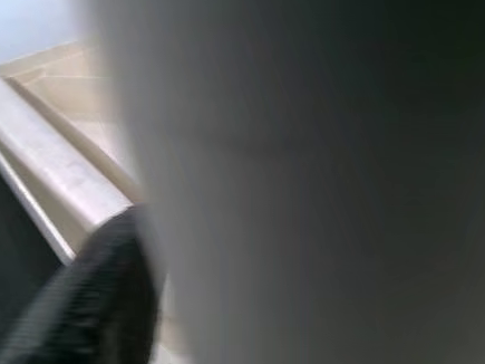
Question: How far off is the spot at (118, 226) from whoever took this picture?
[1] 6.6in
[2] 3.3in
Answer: [2]

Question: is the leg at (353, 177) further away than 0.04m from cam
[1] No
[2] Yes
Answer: [2]

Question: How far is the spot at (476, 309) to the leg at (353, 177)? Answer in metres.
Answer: 0.031m.

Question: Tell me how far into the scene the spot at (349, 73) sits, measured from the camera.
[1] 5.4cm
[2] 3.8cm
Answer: [1]

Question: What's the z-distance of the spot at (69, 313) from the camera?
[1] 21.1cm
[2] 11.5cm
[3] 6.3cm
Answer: [3]

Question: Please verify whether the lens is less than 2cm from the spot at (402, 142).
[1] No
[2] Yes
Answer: [1]

